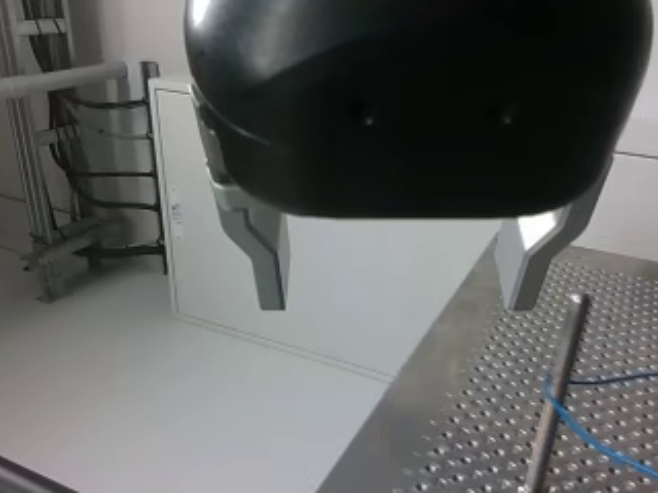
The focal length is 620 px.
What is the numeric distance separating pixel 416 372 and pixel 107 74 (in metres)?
1.680

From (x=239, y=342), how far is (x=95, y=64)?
98.2 centimetres

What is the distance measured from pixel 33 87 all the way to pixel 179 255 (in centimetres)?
58.3

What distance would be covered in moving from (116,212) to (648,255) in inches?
63.75

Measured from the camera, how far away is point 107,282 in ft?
6.995

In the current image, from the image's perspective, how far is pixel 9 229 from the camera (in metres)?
2.509

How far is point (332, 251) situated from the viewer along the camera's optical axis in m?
1.574

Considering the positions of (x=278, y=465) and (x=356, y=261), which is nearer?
(x=278, y=465)

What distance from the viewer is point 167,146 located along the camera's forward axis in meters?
1.676

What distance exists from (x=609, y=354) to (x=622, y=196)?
717 mm

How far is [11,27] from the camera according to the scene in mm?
1718

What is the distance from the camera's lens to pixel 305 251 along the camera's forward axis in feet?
5.284

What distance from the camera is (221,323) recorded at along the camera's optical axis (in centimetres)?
184.5

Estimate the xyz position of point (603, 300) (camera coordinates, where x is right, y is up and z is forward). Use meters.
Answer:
(0.304, -0.060, 0.683)

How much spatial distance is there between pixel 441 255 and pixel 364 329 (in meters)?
0.312

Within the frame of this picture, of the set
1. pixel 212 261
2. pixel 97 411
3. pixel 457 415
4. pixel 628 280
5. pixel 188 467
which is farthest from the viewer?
pixel 212 261

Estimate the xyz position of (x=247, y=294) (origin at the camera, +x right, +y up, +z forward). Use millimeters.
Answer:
(-228, -136, 1756)

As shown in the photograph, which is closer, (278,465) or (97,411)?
(278,465)

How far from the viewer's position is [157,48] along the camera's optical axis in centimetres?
189.3

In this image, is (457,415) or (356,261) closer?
(457,415)

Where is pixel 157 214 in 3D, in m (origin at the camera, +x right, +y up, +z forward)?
(-0.562, 0.104, 2.076)

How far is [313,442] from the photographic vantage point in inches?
57.00

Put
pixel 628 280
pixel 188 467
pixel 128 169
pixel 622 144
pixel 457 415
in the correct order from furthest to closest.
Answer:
pixel 128 169, pixel 188 467, pixel 622 144, pixel 628 280, pixel 457 415
